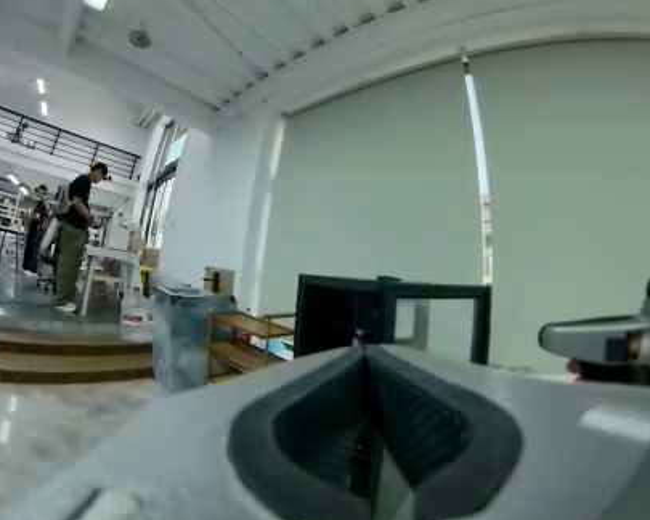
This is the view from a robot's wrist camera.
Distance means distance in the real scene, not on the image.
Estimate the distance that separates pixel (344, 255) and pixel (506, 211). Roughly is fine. 40 inches
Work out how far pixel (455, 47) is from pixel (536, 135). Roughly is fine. 32 inches
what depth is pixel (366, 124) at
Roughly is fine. 62 inches
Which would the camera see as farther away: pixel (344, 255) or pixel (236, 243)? pixel (236, 243)
